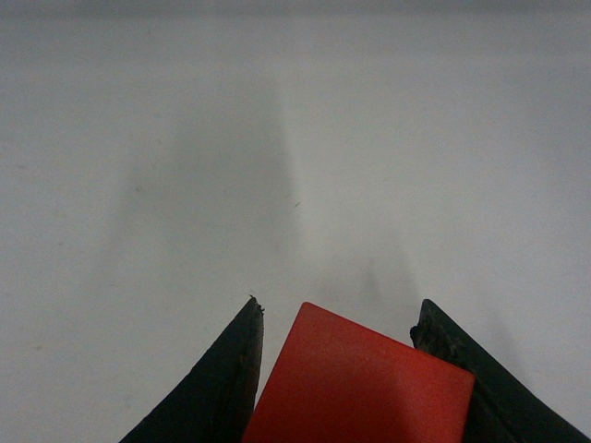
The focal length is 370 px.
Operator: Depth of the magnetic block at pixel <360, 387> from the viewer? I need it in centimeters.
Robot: The magnetic block at pixel <360, 387> sits about 6.9 centimeters away.
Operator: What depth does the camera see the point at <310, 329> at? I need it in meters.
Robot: Somewhere near 0.076 meters.
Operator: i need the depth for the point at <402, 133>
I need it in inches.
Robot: Estimated at 7.1 inches.
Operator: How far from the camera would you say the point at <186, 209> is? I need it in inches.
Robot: 6.1 inches from the camera.
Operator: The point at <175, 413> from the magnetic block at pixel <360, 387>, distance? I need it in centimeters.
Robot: My estimate is 3.3 centimeters.
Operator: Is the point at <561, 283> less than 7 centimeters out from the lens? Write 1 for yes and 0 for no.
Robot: 0
